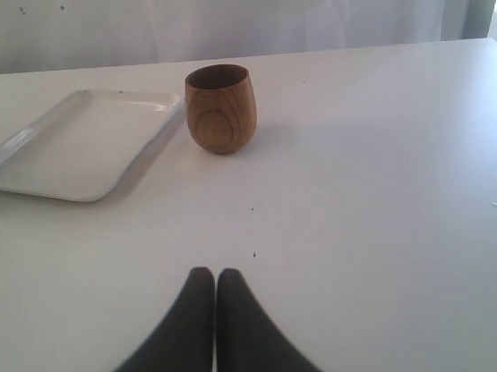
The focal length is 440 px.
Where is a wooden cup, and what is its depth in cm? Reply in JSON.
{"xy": [219, 109], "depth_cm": 44.3}
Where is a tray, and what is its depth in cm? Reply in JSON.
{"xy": [77, 144], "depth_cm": 54.4}
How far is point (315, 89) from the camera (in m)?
0.584
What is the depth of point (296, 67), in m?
0.656
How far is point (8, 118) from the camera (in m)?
0.643
